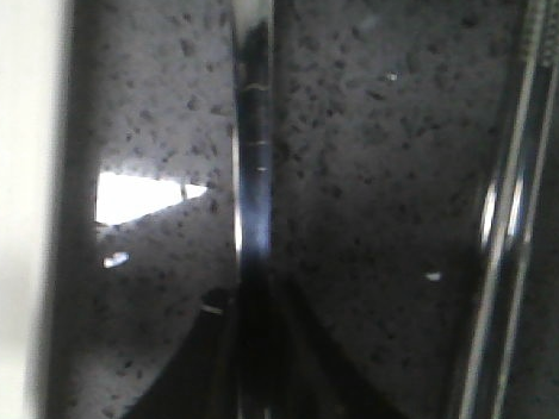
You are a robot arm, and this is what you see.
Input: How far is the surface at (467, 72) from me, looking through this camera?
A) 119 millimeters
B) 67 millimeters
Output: A
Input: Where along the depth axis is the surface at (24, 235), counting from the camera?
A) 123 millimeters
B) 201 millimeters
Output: A
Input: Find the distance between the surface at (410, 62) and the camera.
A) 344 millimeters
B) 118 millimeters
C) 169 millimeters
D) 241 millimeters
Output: B
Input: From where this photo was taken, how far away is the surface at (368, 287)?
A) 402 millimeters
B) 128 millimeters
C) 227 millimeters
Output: B
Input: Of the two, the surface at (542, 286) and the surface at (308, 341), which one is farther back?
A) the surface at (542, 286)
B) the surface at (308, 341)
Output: A
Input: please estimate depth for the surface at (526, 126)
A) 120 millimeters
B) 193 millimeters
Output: A
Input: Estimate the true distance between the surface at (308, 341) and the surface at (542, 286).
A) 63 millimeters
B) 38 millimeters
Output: A
